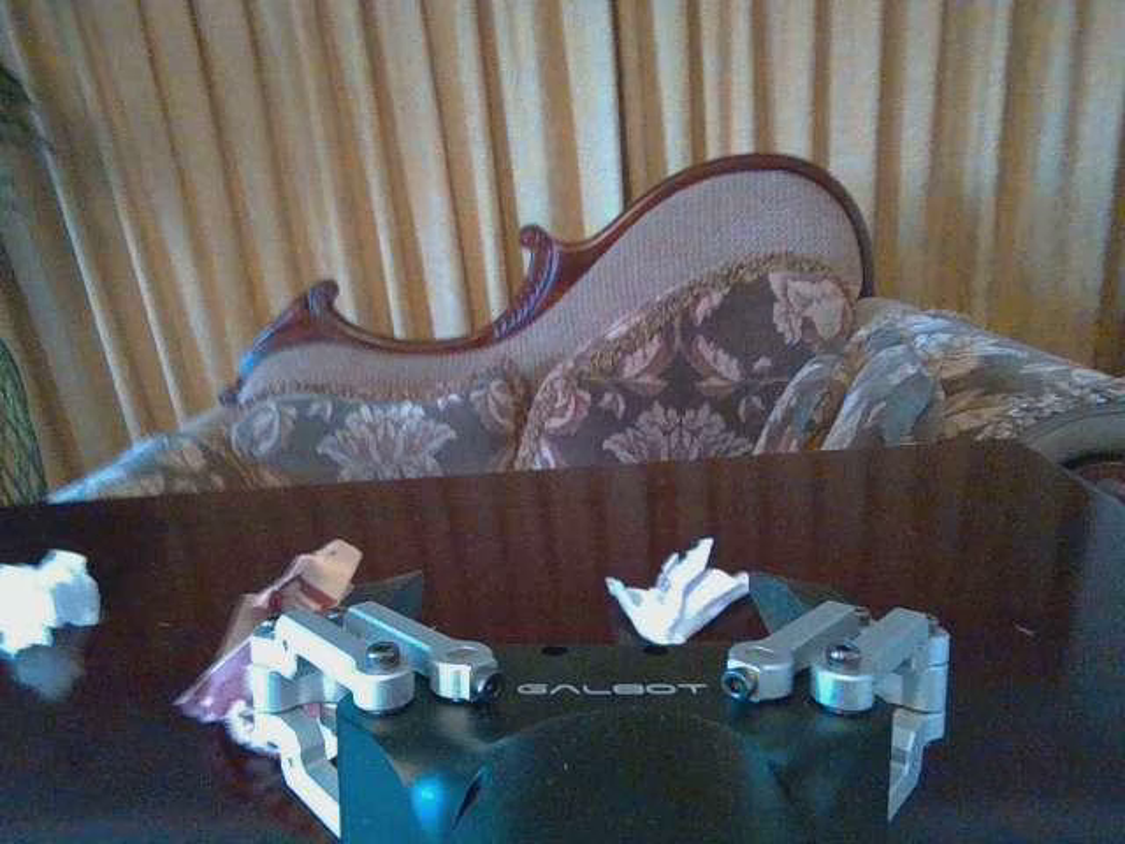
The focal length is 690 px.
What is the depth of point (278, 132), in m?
2.17
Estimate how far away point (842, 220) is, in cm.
162.0
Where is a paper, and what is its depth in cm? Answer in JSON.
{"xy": [689, 593], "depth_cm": 37.3}
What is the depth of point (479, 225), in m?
2.23
